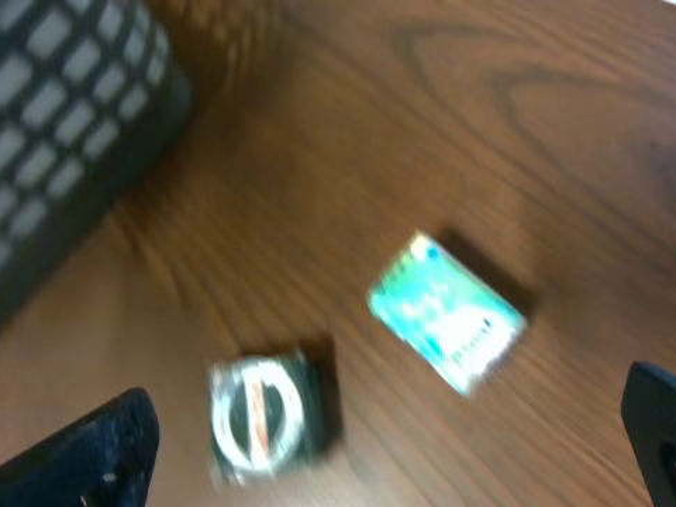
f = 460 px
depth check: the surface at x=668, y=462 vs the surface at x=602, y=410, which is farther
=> I think the surface at x=602, y=410.
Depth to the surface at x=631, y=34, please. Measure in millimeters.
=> Around 278 millimetres.
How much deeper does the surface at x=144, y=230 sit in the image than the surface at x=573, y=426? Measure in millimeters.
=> Roughly 131 millimetres.
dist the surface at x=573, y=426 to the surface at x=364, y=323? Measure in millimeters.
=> It's about 128 millimetres.
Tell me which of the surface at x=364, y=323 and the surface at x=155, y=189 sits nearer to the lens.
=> Should be the surface at x=364, y=323.
